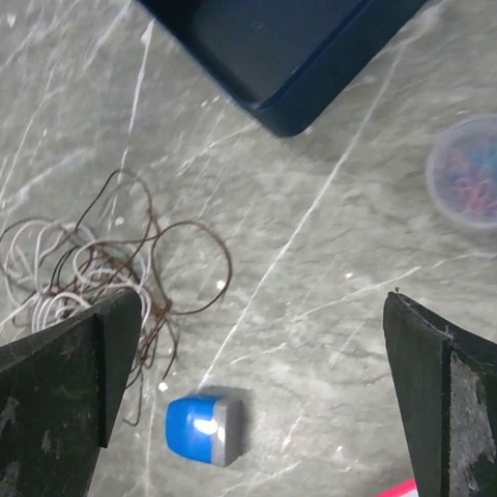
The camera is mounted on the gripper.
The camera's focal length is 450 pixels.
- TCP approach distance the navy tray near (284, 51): 24.5 cm
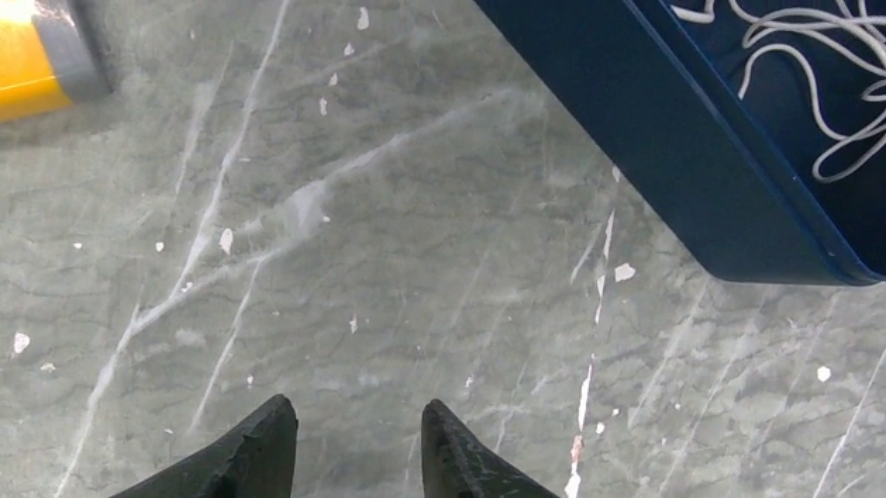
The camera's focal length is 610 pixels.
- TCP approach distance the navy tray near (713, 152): 7.9 cm
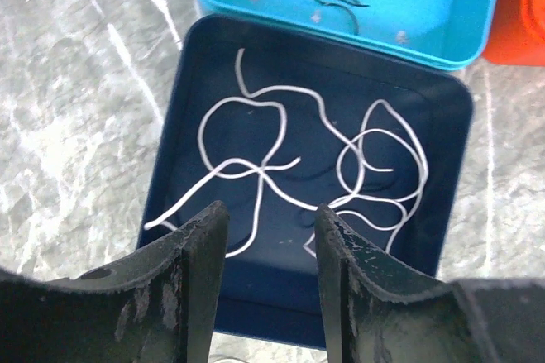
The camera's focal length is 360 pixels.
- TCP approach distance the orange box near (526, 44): 13.8 cm
